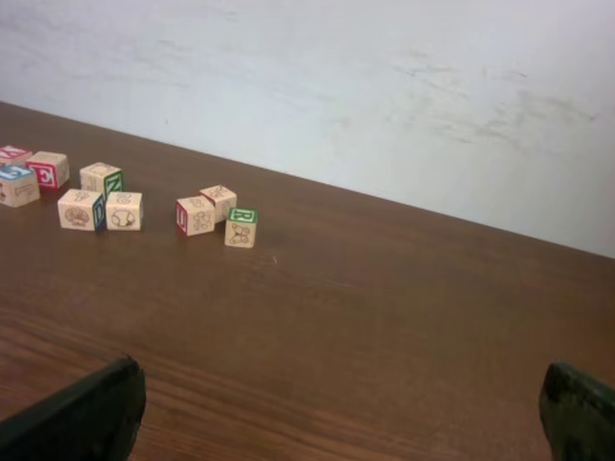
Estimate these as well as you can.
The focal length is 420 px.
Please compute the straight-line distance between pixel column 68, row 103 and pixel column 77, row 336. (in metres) 0.498 metres.
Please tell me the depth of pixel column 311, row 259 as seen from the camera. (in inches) 17.9 inches.
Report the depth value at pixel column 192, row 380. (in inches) 11.7 inches.
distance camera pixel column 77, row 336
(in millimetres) 316 millimetres.
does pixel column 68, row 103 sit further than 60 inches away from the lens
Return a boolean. False
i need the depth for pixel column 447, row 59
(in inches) 20.5 inches.
